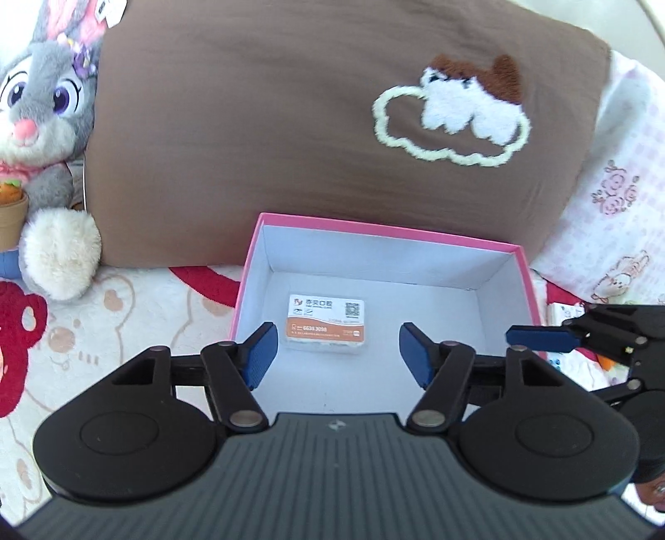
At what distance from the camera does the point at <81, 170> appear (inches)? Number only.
12.1
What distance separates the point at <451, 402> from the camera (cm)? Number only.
6.3
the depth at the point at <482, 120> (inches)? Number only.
9.7
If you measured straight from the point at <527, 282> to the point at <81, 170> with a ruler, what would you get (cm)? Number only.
57.1
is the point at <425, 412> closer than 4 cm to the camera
Nope.
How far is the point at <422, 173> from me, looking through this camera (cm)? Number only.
28.1
